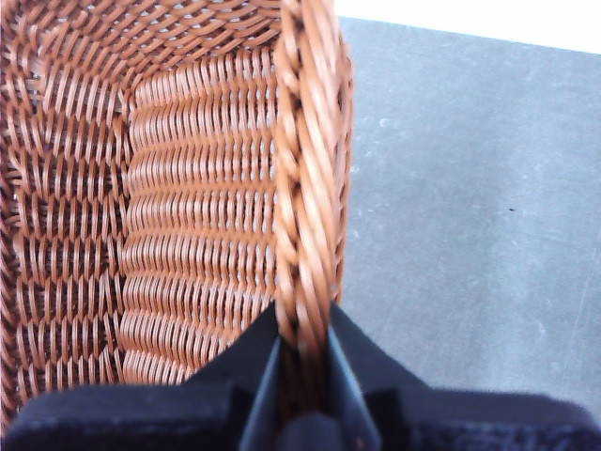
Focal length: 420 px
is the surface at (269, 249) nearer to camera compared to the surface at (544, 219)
Yes
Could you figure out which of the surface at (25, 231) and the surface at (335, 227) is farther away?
The surface at (25, 231)
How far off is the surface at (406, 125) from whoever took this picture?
Approx. 55.4 cm
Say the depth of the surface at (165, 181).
Approx. 22.9 cm
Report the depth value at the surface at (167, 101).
Approx. 23.2 cm
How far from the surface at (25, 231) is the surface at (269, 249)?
Approx. 12.4 cm
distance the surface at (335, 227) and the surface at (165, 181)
Approx. 15.0 cm
